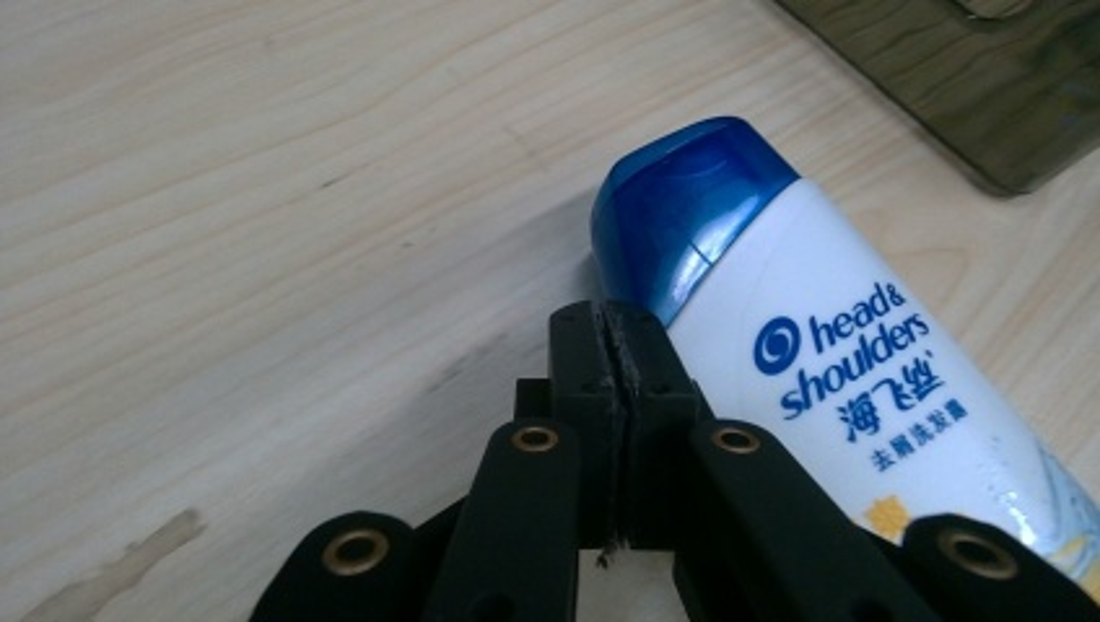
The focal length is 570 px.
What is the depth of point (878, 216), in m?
0.151
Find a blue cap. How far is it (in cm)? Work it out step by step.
Position in the image: (688, 187)
Edges: (604, 287), (746, 125)
Size in pixels = √((746 − 604)² + (287 − 125)²) = 215 px
Physical size ≈ 3.9 cm
Distance from the camera = focal length × physical size / size in pixels = 570 × 3.9 / 215 = 10.3 cm
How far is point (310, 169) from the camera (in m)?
0.140
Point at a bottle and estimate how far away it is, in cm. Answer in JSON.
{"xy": [818, 356], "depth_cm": 10.7}
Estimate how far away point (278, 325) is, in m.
0.123
